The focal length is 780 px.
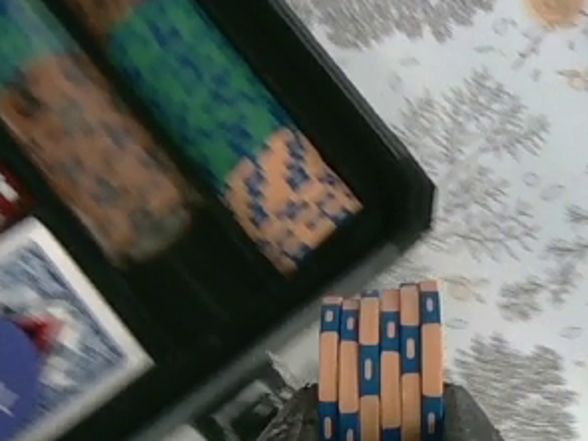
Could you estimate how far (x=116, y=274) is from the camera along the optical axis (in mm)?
289

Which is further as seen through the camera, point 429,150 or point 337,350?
point 429,150

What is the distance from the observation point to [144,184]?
0.907 feet

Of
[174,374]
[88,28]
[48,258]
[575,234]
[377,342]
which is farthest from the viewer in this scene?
[575,234]

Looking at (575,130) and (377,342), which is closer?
(377,342)

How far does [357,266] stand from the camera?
27.4 cm

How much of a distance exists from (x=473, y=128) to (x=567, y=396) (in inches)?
4.87

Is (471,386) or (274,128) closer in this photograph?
(274,128)

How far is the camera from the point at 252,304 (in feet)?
0.919

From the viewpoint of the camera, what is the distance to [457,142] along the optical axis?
0.343 meters

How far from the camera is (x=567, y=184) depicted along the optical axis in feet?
1.123

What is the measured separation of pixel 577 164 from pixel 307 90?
0.432 feet

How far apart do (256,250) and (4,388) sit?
3.76 inches

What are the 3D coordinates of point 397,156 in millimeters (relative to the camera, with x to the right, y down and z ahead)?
(38, -23, 283)

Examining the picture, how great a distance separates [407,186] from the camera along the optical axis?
28.2cm

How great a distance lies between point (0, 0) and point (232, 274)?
0.122 meters

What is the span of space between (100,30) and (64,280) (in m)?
0.092

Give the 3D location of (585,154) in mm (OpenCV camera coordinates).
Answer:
(132, -30, 348)

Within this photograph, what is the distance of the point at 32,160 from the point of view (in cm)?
29.8

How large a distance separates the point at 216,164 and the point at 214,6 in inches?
2.50

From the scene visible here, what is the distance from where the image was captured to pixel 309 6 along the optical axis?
1.165ft

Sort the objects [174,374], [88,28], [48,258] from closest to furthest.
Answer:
1. [174,374]
2. [48,258]
3. [88,28]

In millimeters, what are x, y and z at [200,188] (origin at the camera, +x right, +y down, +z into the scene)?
(-33, -11, 296)
